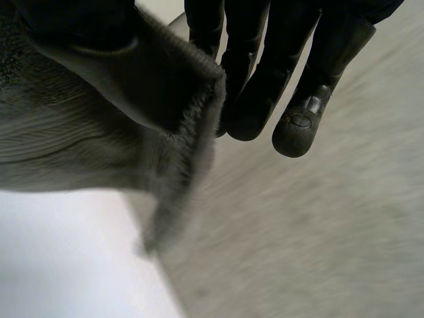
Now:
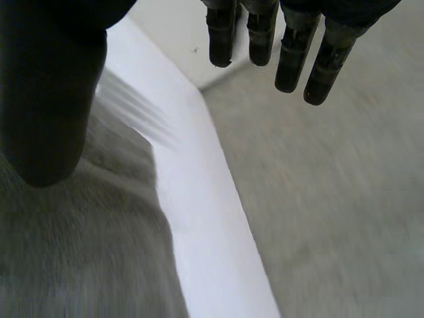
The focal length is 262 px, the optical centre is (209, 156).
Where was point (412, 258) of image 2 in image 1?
[247, 207]
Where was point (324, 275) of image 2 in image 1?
[193, 239]
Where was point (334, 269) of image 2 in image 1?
[199, 232]
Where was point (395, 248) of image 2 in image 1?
[236, 203]
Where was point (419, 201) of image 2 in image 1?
[247, 164]
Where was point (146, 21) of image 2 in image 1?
out of view
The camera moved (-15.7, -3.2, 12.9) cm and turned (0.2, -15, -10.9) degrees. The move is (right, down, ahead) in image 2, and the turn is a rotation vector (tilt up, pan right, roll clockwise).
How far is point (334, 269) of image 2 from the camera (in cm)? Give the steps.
In image 1: (199, 232)
Lens distortion: small
With the camera's turn undone = (199, 232) rotated by (-0.2, 15, 10.9) degrees = (253, 238)
Parallax in x = 253 - 334 = -81 px
Pixels from centre = 253 - 209 = 44 px
Depth = (focal length * move right - pixels from centre * move ahead) / parallax = (262 * (-15.7) - 44 * 12.9) / (-81) = (-4113.4 - 567.6) / (-81) = -4681 / (-81) = 57.8 cm
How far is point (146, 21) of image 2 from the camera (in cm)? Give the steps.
In image 1: out of view, so can't triangulate
Depth by eye: about 64.6 cm
